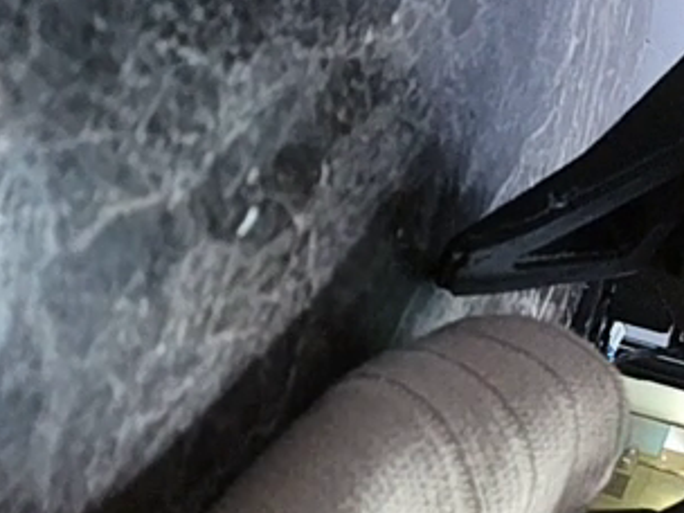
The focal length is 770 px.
From the camera, how far is the point at (194, 435), in m? Tell me briefly.
Looking through the camera, the point at (194, 435) is about 0.082 metres away.
From the camera, how far is the point at (138, 244), in m? Tell me briefly.
Looking through the camera, the point at (138, 244) is about 0.065 metres away.
From the camera, how far is the point at (295, 192), in m? Tell me briefly.
Looking through the camera, the point at (295, 192) is about 0.089 metres away.
From the camera, how far is the point at (235, 496), in m? Tell me briefly.
Looking through the camera, the point at (235, 496) is about 0.086 metres away.
From the camera, how far is the point at (349, 214), in m? Tell me briefly.
Looking through the camera, the point at (349, 214) is about 0.106 metres away.
From the camera, how far is the point at (352, 271), in m? Tell me briefly.
Looking through the camera, the point at (352, 271) is about 0.112 metres away.
The point at (93, 122) — depth, in m? Tell me briefly.
The distance from the camera to the point at (93, 122) is 0.055 metres.
how far is it the point at (235, 496) to the point at (93, 122)
In m, please. Tell me briefly.
From the point at (235, 496) to the point at (93, 122) it is 0.049 metres.
